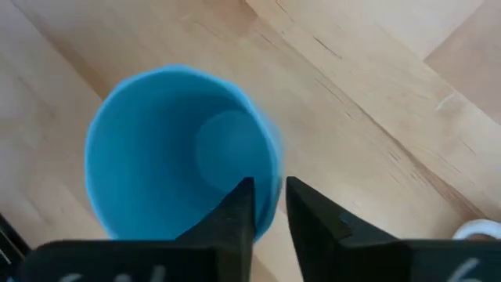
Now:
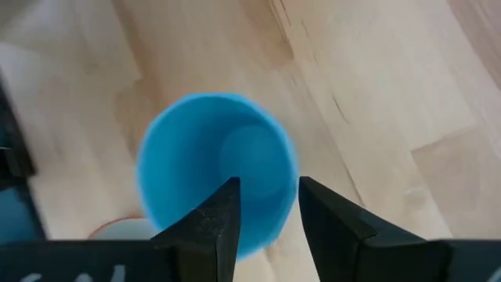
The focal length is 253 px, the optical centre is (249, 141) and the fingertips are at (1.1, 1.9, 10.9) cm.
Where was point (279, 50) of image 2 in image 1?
[240, 14]
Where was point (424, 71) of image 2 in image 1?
out of view
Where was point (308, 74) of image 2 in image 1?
[277, 25]
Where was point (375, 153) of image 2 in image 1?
[384, 79]
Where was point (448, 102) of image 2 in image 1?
out of view
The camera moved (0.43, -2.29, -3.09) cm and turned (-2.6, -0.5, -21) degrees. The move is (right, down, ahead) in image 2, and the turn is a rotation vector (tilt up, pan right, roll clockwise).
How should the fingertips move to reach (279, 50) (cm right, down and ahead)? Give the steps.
Match in image 1: (240, 14)
Lens distortion: small
Corrected for the turn = (240, 14) rotated by (2.6, 0.5, 21) degrees = (291, 5)
Parallax in y = 5 - 50 = -45 px
Pixels from centre = 5 - 141 = -136 px
Depth = (focal length × move down - pixels from centre × move ahead) / parallax = (253 × (-2.29) - (-136) × (-3.09)) / (-45) = (-579.37 - 420.24) / (-45) = -999.61 / (-45) = 22.2 cm
Right of the camera = (x - centre x) × depth / focal length = (279 - 249) × 22.2 / 253 = 2.6 cm
Down from the camera = (y - centre y) × depth / focal length = (50 - 141) × 22.2 / 253 = -8.0 cm
From the fingertips = (right, down, depth) - fingertips = (2.6, -8.0, 22.2) - (1.1, 1.9, 10.9) = (1.5, -9.9, 11.3) cm
Is that point where the fingertips would close? no
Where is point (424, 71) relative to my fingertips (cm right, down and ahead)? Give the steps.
Match in image 1: out of view, so can't triangulate
Depth by eye ≈ 18.9 cm
Right of the camera ≈ 13.3 cm
Down from the camera ≈ -5.3 cm
From the fingertips = (right, down, depth) - fingertips = (13.3, -5.3, 18.9) - (1.1, 1.9, 10.9) = (12.2, -7.2, 8.0) cm
Is that point where the fingertips would close? no
